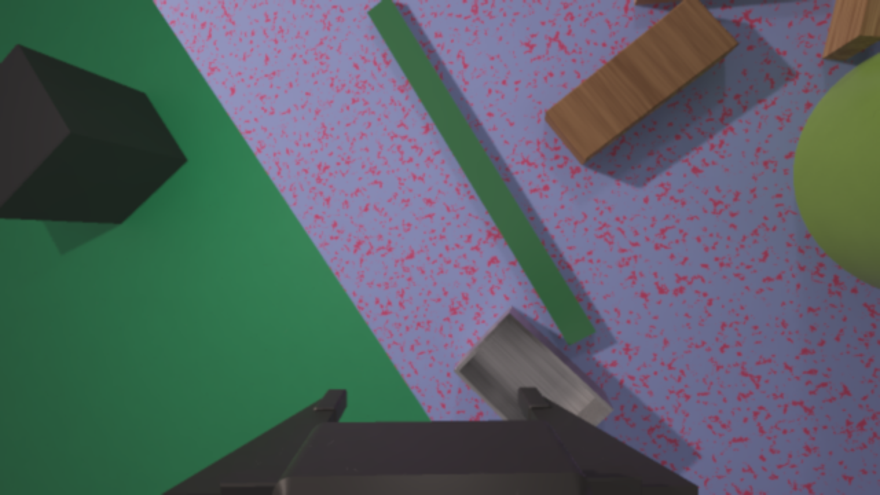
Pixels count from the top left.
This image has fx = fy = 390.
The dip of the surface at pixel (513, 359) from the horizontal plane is 0 deg.
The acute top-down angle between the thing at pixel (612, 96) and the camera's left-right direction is 37 deg.
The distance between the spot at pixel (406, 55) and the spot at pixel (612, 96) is 12 cm.
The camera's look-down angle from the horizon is 77 deg.
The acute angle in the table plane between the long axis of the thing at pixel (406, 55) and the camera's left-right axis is 59 deg.
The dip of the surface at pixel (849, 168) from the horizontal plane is 88 deg.
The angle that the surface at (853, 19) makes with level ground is 90 deg.
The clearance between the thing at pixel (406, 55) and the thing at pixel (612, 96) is 4 cm.
